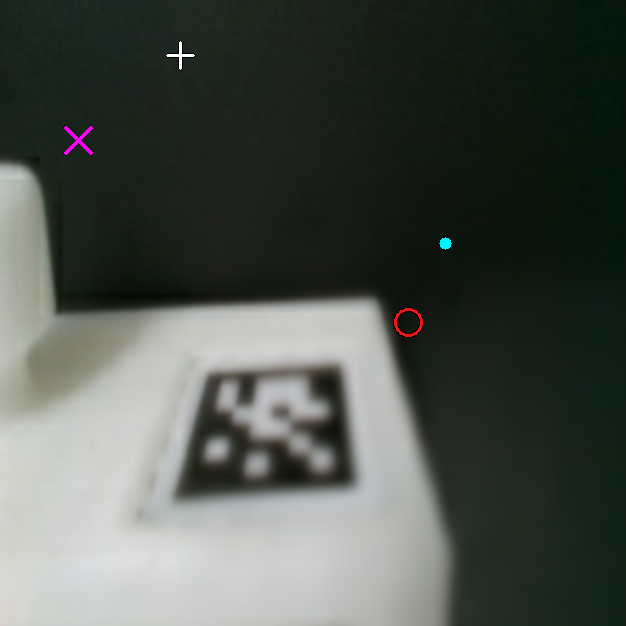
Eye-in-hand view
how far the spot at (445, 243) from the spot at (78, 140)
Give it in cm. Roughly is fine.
7
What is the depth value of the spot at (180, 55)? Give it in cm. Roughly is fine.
8
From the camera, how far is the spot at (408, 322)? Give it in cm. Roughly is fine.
9
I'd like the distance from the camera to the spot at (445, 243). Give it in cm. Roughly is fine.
8
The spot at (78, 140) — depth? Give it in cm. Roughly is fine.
8
